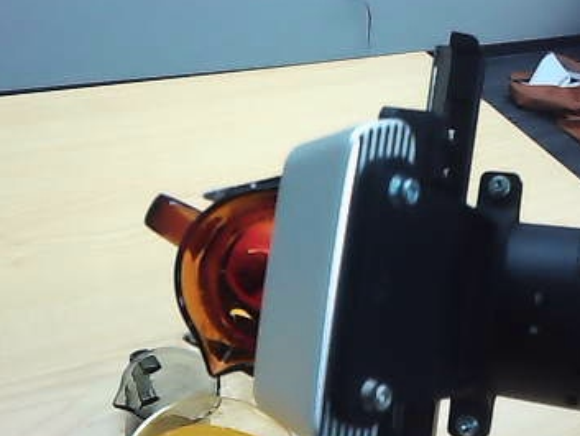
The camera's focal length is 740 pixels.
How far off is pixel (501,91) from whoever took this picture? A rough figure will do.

3.0 m

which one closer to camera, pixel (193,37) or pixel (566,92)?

Pixel (193,37)

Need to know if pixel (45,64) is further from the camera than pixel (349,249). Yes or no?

Yes

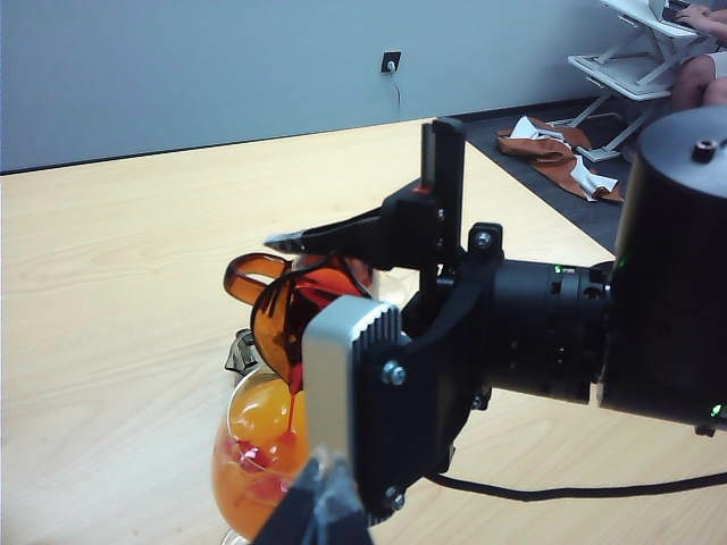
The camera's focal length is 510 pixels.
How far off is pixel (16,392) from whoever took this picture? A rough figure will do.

0.4 m

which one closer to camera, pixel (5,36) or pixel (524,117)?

Pixel (5,36)

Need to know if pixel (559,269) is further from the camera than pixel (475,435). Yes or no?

No

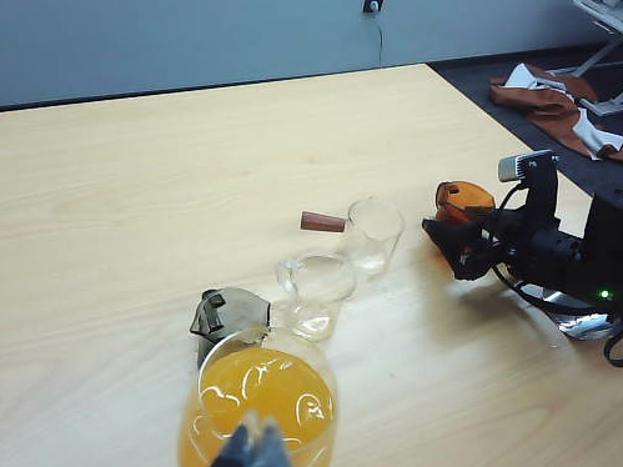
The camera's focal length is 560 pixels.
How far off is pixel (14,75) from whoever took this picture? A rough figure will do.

1.8 m

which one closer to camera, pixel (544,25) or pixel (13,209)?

Pixel (13,209)

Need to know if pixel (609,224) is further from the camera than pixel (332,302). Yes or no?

No

